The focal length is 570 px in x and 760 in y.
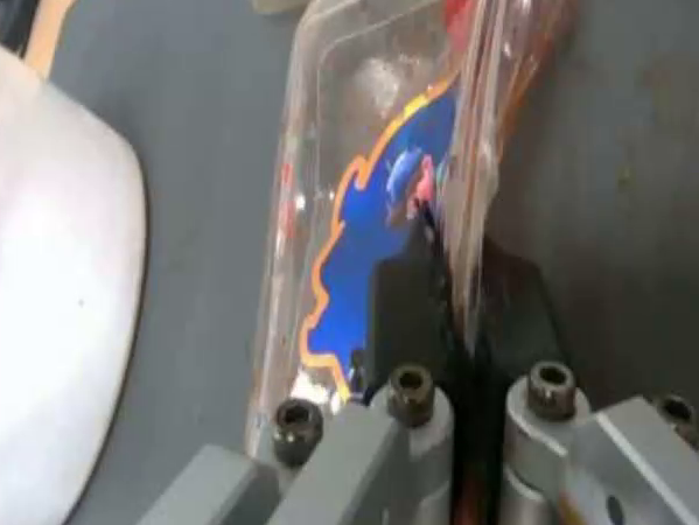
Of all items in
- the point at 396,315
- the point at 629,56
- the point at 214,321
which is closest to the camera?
the point at 396,315

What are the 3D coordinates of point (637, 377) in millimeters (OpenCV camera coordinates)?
(63, 19, 121)

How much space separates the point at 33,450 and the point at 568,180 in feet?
0.785

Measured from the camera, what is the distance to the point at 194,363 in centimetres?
25.4

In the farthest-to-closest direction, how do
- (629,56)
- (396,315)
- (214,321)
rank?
(214,321) → (629,56) → (396,315)

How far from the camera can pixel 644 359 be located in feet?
0.396

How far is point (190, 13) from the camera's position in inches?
13.36

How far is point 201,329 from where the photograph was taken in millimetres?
254

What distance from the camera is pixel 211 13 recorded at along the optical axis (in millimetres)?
317

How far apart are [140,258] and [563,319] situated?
0.227 meters

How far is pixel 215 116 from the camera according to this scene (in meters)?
0.289

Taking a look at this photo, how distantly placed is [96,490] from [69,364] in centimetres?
5.7

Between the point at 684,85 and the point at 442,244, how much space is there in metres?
0.063

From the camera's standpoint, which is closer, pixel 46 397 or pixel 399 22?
pixel 399 22

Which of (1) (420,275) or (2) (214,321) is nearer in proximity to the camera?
(1) (420,275)

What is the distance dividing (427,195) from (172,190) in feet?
0.655

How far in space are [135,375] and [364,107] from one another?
0.182 metres

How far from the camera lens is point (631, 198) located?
0.130 meters

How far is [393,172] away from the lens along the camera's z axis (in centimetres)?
14.9

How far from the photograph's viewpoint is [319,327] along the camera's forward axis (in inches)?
6.13

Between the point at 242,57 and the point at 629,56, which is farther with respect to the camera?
the point at 242,57

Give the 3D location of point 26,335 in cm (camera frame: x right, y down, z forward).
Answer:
(-13.4, 2.3, 24.8)

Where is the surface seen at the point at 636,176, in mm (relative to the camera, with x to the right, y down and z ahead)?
(68, -15, 130)
